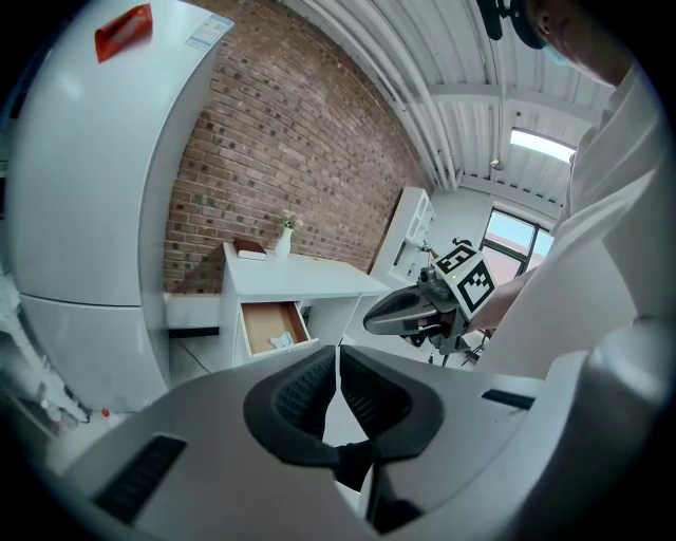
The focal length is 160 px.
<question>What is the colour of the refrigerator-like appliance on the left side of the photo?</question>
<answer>White</answer>
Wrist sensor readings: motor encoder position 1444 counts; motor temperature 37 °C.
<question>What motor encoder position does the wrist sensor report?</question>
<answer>The reported motor encoder position is 1444 counts.</answer>
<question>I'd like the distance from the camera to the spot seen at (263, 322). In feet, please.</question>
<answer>That's 2.5 ft.</answer>
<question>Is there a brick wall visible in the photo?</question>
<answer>Yes, there is.</answer>
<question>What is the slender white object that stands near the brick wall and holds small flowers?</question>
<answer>It is a vase.</answer>
